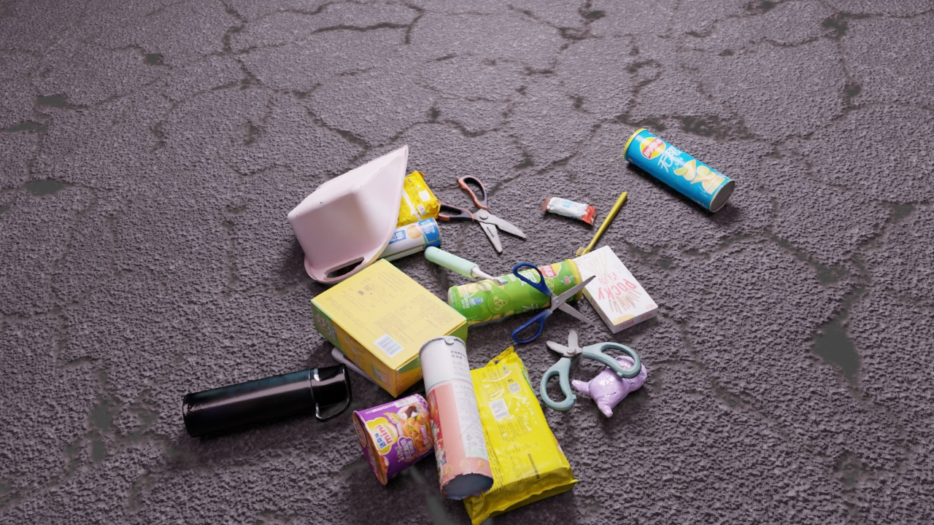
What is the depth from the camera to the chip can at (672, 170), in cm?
128.0
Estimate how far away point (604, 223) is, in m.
1.23
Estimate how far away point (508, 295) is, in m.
1.08
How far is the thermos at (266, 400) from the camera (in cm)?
101.6
